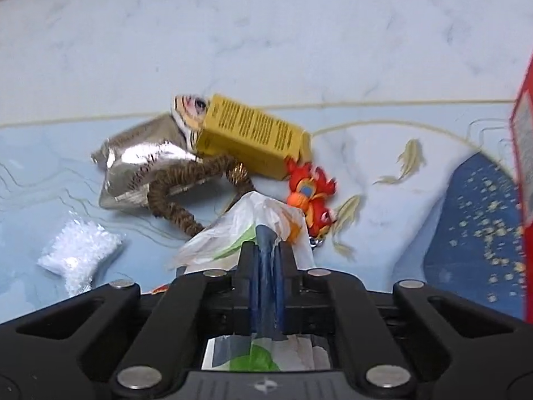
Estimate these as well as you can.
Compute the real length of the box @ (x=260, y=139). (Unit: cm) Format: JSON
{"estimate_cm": 8}

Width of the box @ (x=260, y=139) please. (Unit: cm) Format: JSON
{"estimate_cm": 4}

